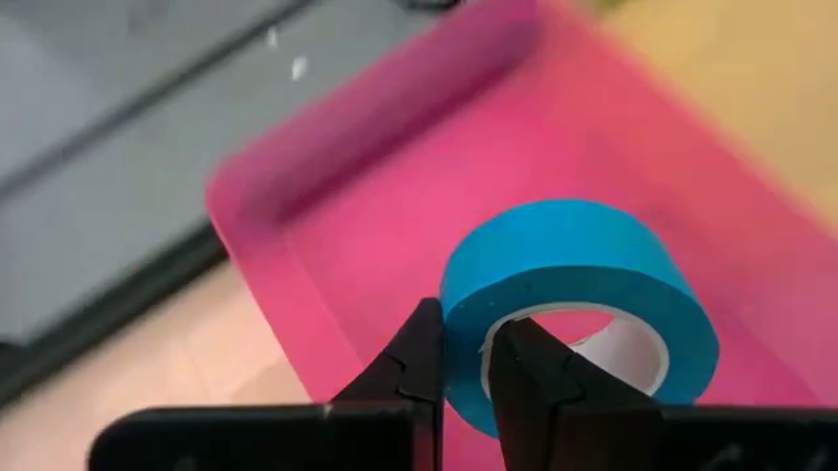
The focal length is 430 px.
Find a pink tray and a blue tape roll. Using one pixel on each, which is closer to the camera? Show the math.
Pink tray: pixel (452, 138), depth ≈ 25.2 cm
Blue tape roll: pixel (563, 250), depth ≈ 8.7 cm
Compare the depths: 8.7 < 25.2
Closer: blue tape roll
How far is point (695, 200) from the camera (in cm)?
19.5
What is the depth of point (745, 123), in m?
0.233
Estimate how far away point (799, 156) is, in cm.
22.3
